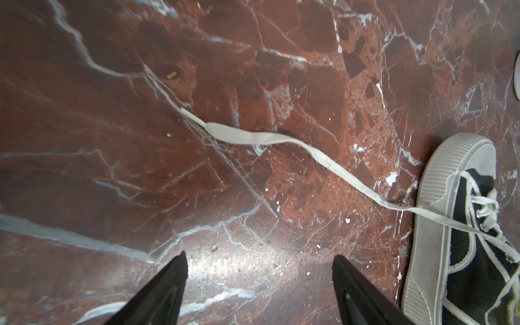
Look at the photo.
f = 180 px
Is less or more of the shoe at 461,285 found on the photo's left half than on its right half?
Less.

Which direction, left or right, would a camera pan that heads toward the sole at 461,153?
Right.

